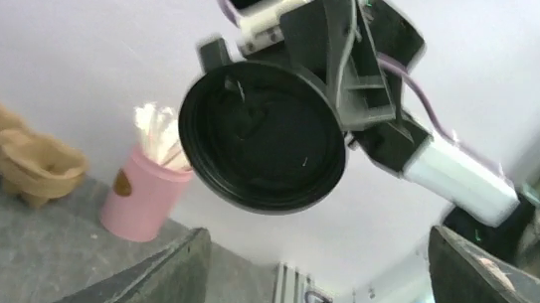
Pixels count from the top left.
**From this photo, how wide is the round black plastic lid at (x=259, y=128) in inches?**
3.3

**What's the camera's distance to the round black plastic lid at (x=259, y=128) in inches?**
9.4

